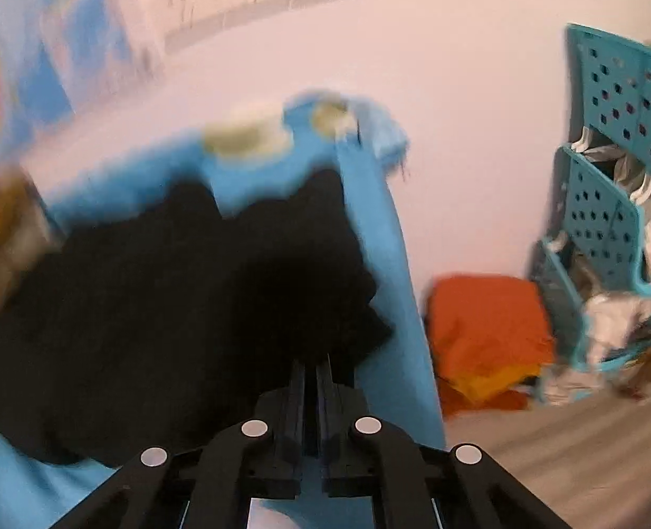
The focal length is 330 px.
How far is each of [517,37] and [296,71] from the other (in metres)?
0.32

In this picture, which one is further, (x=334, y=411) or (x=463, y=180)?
(x=463, y=180)

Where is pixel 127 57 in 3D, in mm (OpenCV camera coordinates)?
(-250, -275, 307)

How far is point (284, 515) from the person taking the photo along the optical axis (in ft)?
0.37

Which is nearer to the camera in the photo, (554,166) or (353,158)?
(353,158)

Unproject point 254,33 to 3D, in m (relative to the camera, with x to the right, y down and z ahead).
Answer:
(-0.084, -0.289, 0.328)

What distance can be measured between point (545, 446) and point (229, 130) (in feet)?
3.19

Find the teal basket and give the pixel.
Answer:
(639,122)

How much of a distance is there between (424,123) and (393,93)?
0.209 feet

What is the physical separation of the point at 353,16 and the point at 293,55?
0.09 m

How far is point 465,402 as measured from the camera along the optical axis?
58.7cm

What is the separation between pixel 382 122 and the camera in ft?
1.27

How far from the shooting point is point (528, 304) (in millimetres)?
582

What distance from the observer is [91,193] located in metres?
0.43

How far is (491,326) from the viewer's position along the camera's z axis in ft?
1.87

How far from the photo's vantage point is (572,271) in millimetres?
484

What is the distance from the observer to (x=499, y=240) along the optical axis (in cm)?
57.0

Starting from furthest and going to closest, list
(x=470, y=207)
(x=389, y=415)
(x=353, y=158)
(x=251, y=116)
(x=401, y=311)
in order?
(x=470, y=207), (x=251, y=116), (x=353, y=158), (x=401, y=311), (x=389, y=415)
